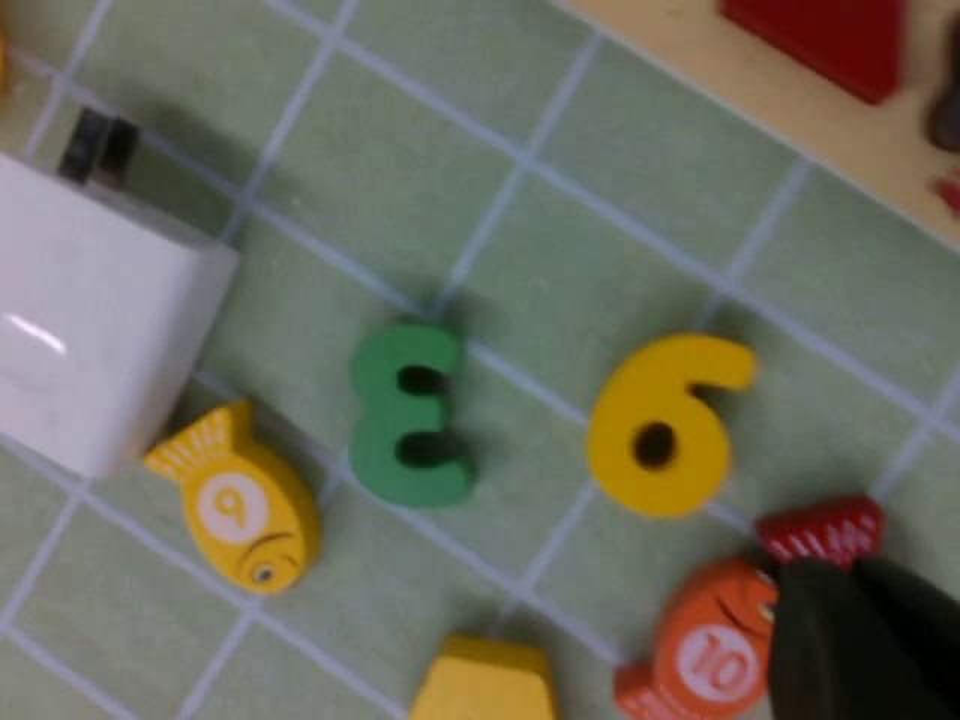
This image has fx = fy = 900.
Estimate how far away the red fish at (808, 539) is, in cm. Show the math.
True size ≈ 2.4 cm
Opposite edges: (765, 551), (884, 520)
Size in the image = √((884 − 765)² + (551 − 520)²) = 123 px
Distance from the camera = focal length × true size ÷ size in the image = 900 × 2.4 ÷ 123 = 17.6 cm
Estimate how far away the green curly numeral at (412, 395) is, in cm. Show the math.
True size ≈ 4.0 cm
Opposite edges: (412, 323), (412, 507)
Size in the image = 507 − 323 = 184 px
Distance from the camera = focal length × true size ÷ size in the image = 900 × 4.0 ÷ 184 = 19.6 cm
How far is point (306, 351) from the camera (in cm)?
20.3
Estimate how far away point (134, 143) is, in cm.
19.8
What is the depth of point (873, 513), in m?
0.187
